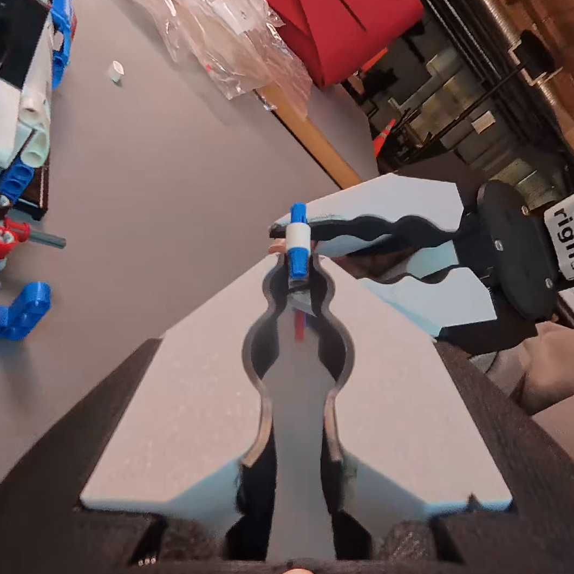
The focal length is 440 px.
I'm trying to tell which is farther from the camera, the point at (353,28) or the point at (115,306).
The point at (353,28).
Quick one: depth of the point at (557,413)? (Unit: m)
Approx. 0.293 metres.
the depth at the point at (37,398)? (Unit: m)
Approx. 0.145 metres.
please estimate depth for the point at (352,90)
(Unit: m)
Approx. 3.111 metres.
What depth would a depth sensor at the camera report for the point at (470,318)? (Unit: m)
Approx. 0.182 metres.
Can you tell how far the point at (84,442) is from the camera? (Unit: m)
Approx. 0.073 metres.
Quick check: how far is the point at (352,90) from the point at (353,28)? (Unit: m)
Approx. 2.362 metres.
